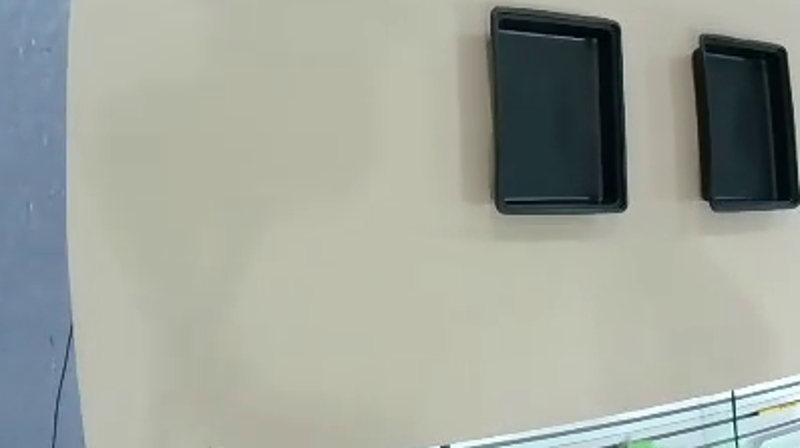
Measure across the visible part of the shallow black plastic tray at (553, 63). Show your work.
Actual size ~ 18.8 cm
Opposite edges: (557, 15), (560, 212)
Size in the image = sqrt((560 - 557)**2 + (212 - 15)**2) = 197 px
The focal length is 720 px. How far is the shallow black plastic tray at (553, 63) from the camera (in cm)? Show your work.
Distance from the camera = focal length * actual size / size in the image = 720 * 18.8 / 197 = 68.7 cm
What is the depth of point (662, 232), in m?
0.726
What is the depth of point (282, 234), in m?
0.601
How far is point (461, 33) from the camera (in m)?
0.651
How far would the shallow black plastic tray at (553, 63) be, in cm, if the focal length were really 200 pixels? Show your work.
Distance from the camera = focal length * actual size / size in the image = 200 * 18.8 / 197 = 19.1 cm
